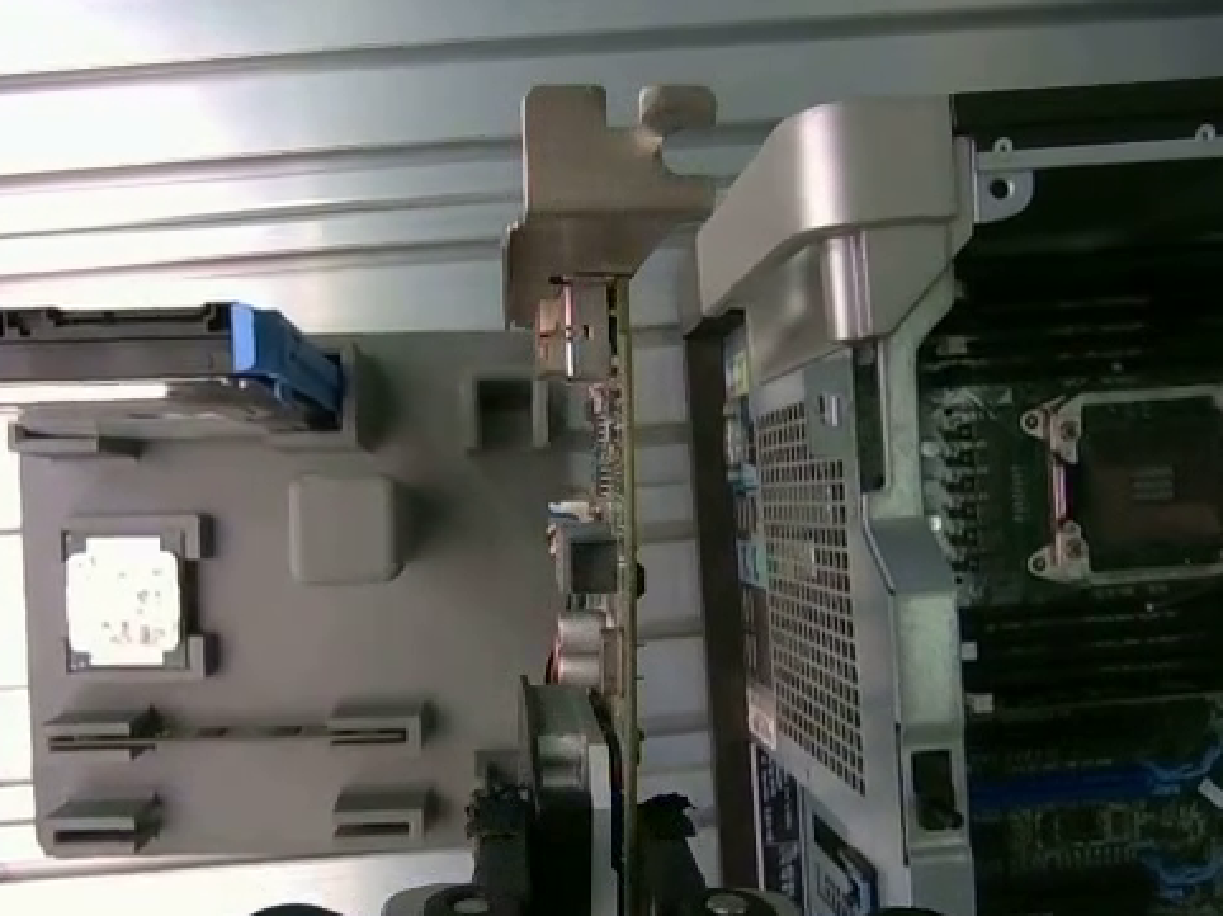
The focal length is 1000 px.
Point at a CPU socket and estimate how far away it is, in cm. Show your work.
Location: (1153, 470)
Opposite edges: (1142, 391), (1148, 579)
Apparent size = √((1148 − 1142)² + (579 − 391)²) = 188 px
Physical size ≈ 7.4 cm
Depth = focal length × physical size ÷ apparent size = 1000 × 7.4 ÷ 188 = 39.4 cm
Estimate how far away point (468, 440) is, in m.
0.366
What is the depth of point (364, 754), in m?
0.402
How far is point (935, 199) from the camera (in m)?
0.237
